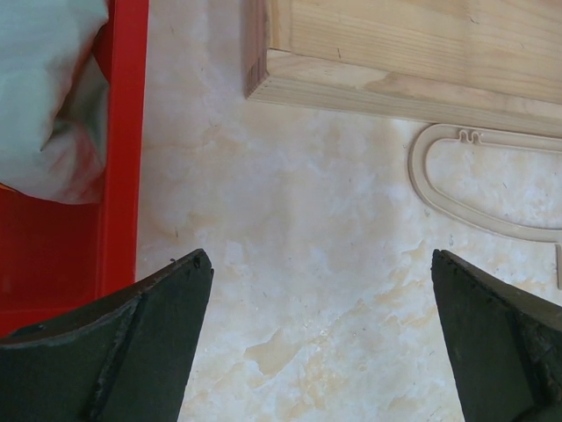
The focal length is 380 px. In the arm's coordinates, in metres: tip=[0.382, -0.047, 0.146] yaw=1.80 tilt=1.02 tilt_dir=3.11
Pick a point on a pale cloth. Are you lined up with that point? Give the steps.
Pale cloth: pixel (12, 87)
Going straight down, the gripper lands at: (249, 254)
Gap right in the picture ≈ -0.121 m
Gap up in the picture ≈ 0.074 m
Picture right, in the arm's axes = (cos(yaw), sin(yaw)) = (cos(1.80), sin(1.80)) = (-0.227, 0.974)
Picture up, in the arm's axes = (-sin(yaw), cos(yaw)) = (-0.974, -0.227)
Move = gap right × picture right + gap up × picture up = -0.121 × (-0.227, 0.974) + 0.074 × (-0.974, -0.227) = (-0.045, -0.135) m
Goal = tip + move = (0.382, -0.047) + (-0.045, -0.135) = (0.337, -0.182) m
Length of the move = √((-0.045)² + (-0.135)²) = 0.142 m
Lined up (within 0.02 m)? 0.142 ≥ 0.02, so no
